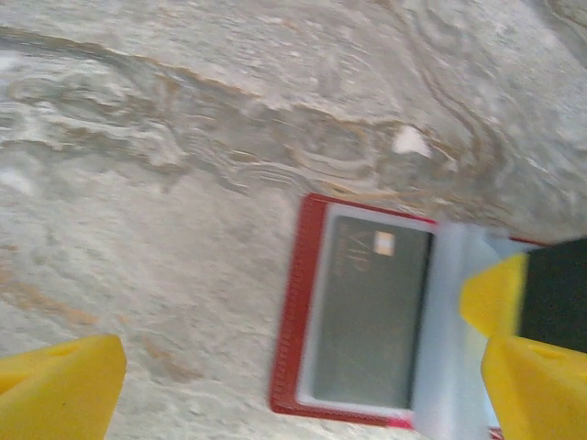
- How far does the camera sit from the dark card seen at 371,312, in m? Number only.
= 0.180
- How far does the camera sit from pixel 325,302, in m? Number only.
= 0.178
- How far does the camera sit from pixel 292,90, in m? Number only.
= 0.198
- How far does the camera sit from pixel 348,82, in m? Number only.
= 0.204
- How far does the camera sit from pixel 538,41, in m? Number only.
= 0.231
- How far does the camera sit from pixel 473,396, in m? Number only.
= 0.177
